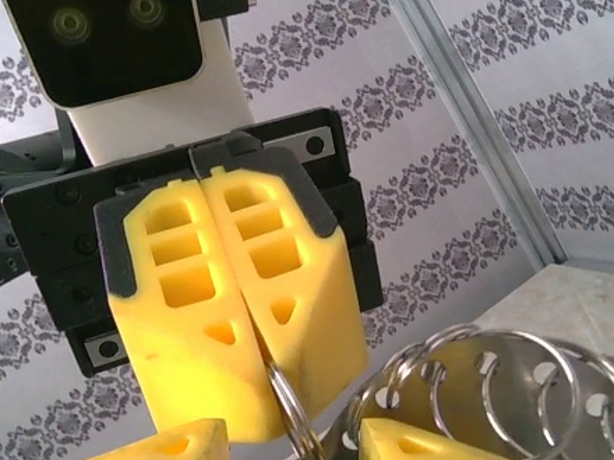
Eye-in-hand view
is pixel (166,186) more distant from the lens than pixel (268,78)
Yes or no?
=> No
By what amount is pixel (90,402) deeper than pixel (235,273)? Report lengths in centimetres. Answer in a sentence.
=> Pixel (90,402) sits 62.3 centimetres further back.
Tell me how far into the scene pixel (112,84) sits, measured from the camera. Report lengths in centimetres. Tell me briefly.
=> Roughly 14.0 centimetres.
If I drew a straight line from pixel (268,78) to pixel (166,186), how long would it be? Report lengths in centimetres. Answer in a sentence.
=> I'd say 66.2 centimetres.
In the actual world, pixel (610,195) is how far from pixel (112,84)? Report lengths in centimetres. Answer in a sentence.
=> I get 70.8 centimetres.
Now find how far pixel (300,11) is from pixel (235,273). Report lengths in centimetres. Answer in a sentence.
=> My estimate is 73.3 centimetres.
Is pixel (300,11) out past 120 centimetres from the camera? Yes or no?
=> No
